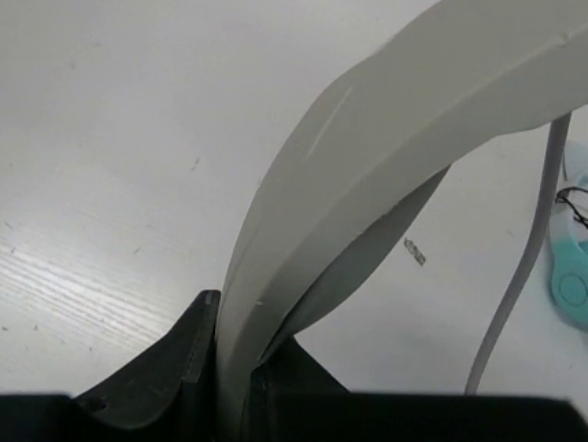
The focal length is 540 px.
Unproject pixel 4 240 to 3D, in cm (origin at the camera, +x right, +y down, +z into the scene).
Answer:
(-25.9, 1.8, 46.5)

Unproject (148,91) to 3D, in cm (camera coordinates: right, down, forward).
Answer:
(-14.5, -12.8, 53.3)

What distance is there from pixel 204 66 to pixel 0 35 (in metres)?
0.199

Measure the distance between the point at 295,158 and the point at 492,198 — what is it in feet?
1.793

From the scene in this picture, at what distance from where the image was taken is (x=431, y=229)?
571mm

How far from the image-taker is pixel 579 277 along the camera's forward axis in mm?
539

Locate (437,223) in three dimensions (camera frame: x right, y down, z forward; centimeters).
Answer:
(15.0, 0.3, 57.5)

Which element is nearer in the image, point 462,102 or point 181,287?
point 462,102

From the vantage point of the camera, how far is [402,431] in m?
0.032

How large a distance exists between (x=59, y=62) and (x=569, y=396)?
615mm

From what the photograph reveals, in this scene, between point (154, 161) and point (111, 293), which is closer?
point (111, 293)

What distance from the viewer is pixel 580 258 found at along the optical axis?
54.2 centimetres

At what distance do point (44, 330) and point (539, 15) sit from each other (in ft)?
1.554

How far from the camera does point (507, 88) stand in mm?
69

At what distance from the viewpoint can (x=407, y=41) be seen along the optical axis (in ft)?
0.289

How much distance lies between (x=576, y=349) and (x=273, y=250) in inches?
23.24

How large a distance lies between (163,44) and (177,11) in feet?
0.136

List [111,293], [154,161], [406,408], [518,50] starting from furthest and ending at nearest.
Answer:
[154,161], [111,293], [518,50], [406,408]

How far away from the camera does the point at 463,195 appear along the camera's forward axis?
59.1 cm

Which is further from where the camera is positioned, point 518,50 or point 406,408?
point 518,50

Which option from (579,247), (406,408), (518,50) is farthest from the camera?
(579,247)

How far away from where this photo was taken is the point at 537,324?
1.884ft

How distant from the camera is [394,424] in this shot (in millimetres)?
33
